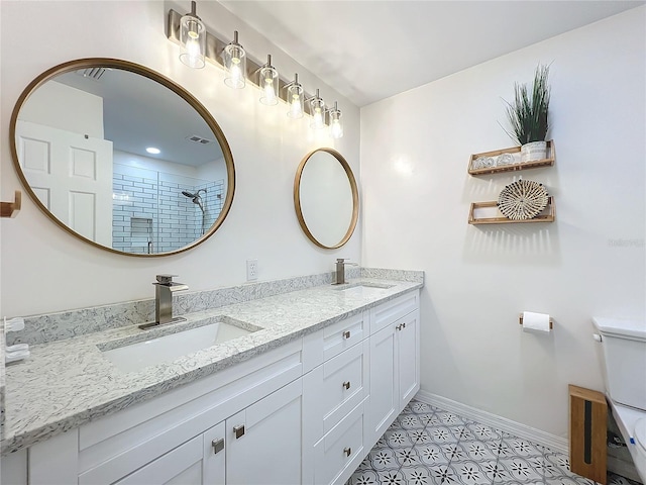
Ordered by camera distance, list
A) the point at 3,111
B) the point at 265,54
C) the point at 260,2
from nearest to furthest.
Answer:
the point at 3,111
the point at 260,2
the point at 265,54

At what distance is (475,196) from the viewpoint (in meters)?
1.86

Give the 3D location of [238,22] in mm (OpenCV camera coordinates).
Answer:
(-450, -1172, 1476)

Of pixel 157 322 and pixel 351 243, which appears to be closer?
pixel 157 322

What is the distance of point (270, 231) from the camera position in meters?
1.65

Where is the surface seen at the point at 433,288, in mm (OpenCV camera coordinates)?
(823, 342, 2057)

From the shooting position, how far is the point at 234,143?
57.4 inches

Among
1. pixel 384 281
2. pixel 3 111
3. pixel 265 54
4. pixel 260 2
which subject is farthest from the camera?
pixel 384 281

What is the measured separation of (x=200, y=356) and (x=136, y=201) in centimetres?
73

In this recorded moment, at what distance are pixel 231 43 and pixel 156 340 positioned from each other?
4.40 ft

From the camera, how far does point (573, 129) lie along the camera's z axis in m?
1.55

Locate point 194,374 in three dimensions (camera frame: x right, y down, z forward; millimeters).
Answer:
(-332, 340, 713)

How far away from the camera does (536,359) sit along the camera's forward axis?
1675 mm

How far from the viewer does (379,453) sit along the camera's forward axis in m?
1.59

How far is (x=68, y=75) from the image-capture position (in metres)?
0.97

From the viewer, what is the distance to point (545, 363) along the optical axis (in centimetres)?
165

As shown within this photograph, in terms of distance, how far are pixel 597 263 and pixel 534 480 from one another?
1.17 metres

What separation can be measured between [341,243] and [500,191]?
3.69 ft

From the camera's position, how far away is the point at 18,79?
88cm

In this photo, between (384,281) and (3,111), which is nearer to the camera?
(3,111)

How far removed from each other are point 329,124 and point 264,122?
545 mm

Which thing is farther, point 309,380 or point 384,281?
point 384,281

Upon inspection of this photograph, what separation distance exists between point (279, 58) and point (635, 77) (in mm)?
1921
